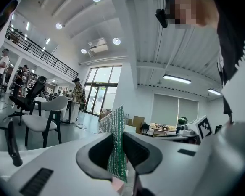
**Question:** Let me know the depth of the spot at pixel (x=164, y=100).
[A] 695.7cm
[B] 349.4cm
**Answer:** [B]

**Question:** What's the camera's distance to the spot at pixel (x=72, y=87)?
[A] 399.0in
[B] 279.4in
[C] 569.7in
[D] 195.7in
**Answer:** [D]

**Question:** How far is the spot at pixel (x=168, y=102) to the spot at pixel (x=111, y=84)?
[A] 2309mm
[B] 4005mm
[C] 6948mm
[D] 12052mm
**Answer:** [B]

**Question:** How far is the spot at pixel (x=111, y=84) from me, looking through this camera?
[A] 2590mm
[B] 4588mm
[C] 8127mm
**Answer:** [B]

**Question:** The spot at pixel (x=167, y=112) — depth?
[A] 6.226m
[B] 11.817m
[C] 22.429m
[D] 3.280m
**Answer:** [D]

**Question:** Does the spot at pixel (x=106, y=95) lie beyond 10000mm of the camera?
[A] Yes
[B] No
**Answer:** [B]

